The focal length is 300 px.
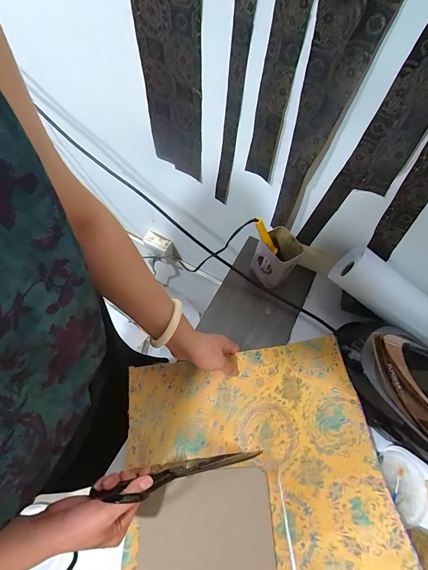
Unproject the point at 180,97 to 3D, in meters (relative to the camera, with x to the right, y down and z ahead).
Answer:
(-0.054, -0.303, 0.484)

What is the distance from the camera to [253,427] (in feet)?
1.631

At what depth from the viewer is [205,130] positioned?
518 millimetres

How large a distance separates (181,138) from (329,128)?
0.270 m

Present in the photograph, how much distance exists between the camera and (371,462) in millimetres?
496

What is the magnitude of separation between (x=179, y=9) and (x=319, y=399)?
0.622 m

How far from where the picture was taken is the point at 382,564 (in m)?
0.430

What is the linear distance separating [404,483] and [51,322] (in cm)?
60.6

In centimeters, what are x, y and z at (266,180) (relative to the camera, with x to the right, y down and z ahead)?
(9.5, -19.0, 54.4)

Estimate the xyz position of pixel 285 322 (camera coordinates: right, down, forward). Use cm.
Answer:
(14.8, 7.7, 61.4)

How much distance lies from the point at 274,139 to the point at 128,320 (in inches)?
39.06

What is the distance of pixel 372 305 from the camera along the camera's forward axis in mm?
545

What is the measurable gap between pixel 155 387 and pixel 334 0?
0.569m

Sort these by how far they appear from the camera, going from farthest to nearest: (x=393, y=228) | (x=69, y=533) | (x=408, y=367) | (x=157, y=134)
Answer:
(x=157, y=134), (x=393, y=228), (x=408, y=367), (x=69, y=533)

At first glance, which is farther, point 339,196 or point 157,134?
point 157,134

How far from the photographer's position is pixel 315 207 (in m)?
0.552

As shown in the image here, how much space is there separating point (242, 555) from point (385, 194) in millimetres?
582

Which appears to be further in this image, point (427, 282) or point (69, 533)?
point (427, 282)

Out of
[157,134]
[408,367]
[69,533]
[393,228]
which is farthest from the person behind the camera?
[157,134]

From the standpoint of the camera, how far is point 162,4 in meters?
0.381

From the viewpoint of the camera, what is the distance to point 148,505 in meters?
0.458

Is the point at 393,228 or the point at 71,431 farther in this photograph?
the point at 393,228

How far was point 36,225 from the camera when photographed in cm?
20.7
